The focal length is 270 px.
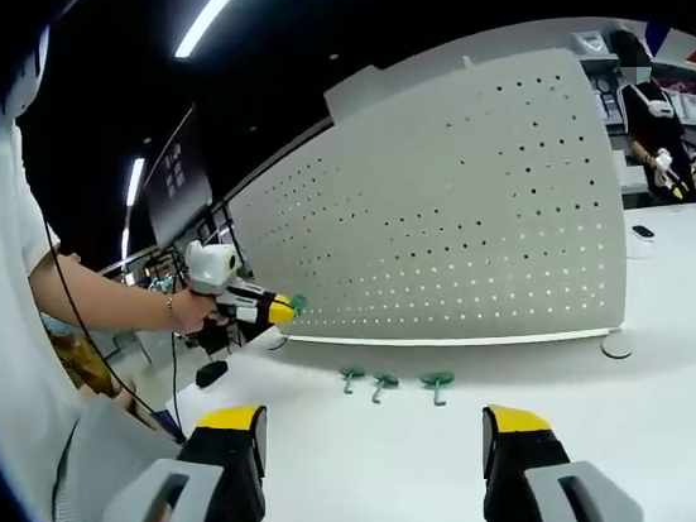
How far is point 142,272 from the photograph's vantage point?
14.283ft

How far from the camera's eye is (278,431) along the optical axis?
0.31m

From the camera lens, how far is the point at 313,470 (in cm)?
22.8

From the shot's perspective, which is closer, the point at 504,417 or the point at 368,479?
the point at 504,417

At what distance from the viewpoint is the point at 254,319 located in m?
0.39

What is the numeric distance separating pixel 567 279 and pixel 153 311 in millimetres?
577

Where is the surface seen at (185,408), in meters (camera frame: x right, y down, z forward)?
(-0.369, 0.311, 0.440)

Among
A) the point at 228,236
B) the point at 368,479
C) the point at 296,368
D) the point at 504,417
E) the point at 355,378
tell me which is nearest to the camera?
the point at 504,417

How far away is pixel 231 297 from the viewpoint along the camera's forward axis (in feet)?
1.26

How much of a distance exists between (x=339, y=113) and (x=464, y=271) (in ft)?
10.02

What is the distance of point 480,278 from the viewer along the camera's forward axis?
12.66 inches

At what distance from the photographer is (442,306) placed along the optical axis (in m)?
0.37

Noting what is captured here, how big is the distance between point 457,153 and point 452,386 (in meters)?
0.29

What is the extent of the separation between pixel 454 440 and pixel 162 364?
178.04 inches

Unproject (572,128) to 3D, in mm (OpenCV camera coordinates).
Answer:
(244, -158, 191)

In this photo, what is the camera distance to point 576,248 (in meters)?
0.23

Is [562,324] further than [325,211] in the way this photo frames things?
No

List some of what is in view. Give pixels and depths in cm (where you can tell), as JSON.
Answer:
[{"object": "upright grey pegboard", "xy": [455, 214], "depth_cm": 31.6}, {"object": "long white bench", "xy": [657, 391]}]
